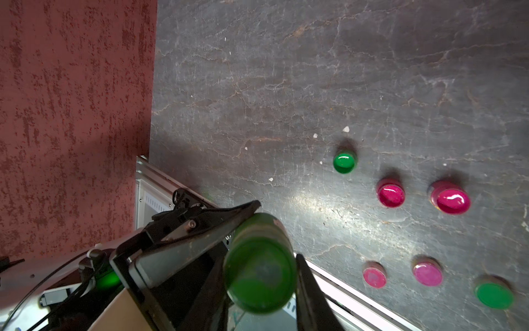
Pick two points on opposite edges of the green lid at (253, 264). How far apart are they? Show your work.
Real size ≈ 3.2 cm
Edges: (223, 268), (295, 259)
Size in the image = sqrt((295 - 223)^2 + (268 - 259)^2) = 73 px
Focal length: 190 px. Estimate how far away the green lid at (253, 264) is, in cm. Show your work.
Depth = focal length * real size / size in the image = 190 * 3.2 / 73 = 8.3 cm
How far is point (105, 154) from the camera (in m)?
0.52
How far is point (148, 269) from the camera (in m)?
0.12
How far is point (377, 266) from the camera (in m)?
0.29
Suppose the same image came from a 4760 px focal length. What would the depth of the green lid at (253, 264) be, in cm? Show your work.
Depth = focal length * real size / size in the image = 4760 * 3.2 / 73 = 208.7 cm
